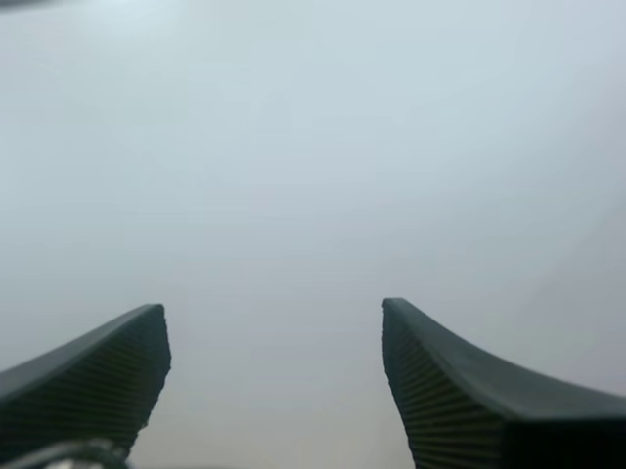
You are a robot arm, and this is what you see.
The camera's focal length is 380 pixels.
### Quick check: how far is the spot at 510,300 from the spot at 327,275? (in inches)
approx 9.2 inches

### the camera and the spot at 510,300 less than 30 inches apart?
yes

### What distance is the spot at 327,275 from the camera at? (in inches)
19.1 inches or so.

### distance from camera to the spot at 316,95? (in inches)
The depth is 19.9 inches.

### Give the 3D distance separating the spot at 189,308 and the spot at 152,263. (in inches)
About 3.0 inches.

